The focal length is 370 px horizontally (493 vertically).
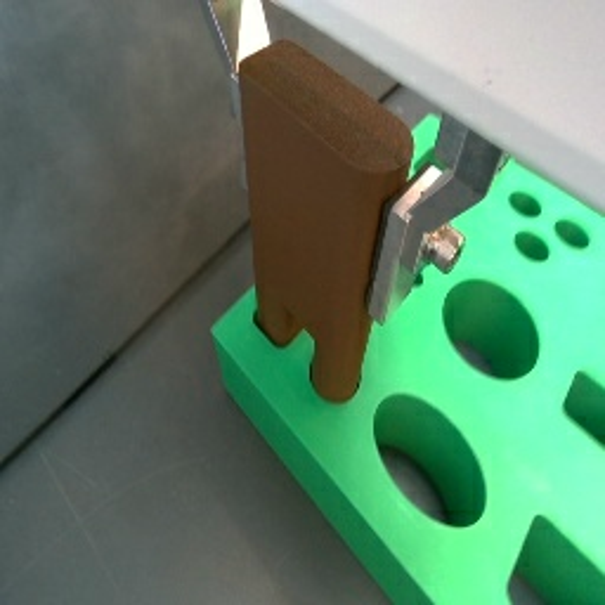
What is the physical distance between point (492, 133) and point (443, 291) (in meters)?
0.164

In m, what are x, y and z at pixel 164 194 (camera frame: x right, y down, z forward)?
(-0.096, -0.060, 0.270)

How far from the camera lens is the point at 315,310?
155mm

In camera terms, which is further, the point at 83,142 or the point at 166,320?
the point at 166,320

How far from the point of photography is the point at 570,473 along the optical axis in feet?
0.562

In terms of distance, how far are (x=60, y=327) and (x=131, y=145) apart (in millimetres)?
103

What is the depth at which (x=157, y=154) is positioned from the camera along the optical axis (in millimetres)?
267

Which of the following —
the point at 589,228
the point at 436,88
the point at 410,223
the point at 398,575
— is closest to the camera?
the point at 436,88

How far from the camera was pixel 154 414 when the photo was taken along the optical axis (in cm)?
23.9

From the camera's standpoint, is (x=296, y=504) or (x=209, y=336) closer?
(x=296, y=504)

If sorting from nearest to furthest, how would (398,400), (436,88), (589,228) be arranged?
(436,88), (398,400), (589,228)

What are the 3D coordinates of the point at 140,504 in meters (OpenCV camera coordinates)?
(-0.090, 0.087, 0.213)

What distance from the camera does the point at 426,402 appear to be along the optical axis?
190 mm

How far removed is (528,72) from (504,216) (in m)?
0.219

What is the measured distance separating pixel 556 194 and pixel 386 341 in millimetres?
166

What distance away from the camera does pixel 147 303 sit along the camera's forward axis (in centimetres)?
26.5

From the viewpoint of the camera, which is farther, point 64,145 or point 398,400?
point 64,145

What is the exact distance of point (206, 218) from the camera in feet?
0.949

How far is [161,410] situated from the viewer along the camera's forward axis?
0.240 meters

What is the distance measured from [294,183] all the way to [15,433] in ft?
0.696

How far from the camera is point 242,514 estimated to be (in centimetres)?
21.1

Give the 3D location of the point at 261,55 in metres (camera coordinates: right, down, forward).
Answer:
(-0.012, -0.065, 0.127)

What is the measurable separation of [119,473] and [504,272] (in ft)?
0.830
